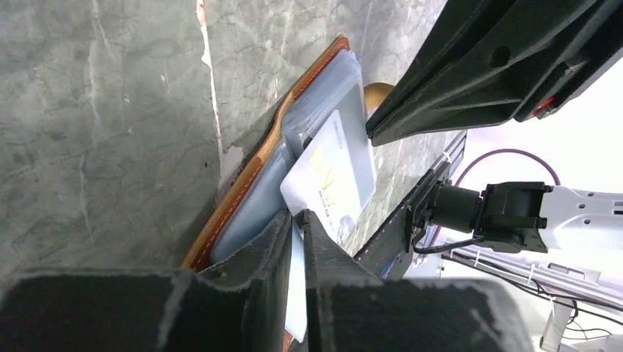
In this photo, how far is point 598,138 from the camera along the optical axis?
558 mm

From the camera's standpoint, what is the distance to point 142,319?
1.23 inches

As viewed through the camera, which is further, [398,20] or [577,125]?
[577,125]

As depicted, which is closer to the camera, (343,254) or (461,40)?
(343,254)

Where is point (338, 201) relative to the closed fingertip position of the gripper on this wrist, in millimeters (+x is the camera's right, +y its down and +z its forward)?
(22, -4, 31)

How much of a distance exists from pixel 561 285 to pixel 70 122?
864 mm

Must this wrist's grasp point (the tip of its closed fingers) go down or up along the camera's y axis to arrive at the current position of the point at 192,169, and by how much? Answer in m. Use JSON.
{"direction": "up", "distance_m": 0.021}

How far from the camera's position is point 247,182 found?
0.442 feet

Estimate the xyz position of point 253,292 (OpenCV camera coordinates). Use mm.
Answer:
(-12, 24, 66)

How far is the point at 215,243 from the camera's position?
0.13 metres

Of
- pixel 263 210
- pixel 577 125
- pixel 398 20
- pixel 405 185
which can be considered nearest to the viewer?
pixel 263 210

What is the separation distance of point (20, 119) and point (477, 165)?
0.76 metres

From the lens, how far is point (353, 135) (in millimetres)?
178

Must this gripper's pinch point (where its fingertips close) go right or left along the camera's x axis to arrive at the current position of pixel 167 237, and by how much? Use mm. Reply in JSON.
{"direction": "left", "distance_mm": 46}

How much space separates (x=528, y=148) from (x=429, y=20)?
458 mm

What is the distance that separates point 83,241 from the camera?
91mm

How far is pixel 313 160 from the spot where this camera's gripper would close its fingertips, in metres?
0.03

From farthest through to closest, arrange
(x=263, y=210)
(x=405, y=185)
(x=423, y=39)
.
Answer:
(x=405, y=185) → (x=423, y=39) → (x=263, y=210)

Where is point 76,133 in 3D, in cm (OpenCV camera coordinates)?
(-6.3, -1.2, 8.4)

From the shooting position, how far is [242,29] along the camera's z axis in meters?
0.12

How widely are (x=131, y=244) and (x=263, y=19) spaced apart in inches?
3.93

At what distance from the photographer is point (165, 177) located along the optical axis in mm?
109

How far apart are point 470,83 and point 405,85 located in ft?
0.11

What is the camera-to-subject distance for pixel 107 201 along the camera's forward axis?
0.10 meters

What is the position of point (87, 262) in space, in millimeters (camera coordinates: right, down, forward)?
(-67, 25, 93)

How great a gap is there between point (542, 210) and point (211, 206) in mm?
390

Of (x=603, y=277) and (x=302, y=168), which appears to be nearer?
(x=302, y=168)
